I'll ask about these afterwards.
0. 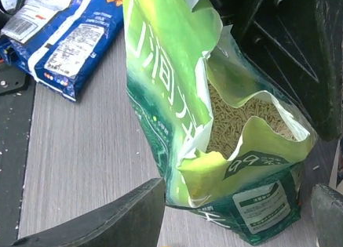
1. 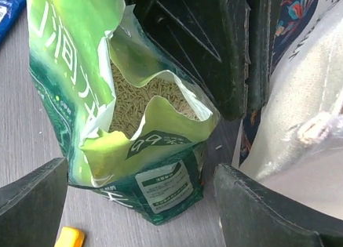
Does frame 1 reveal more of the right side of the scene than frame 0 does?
yes
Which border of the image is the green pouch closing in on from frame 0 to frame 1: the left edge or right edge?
left edge
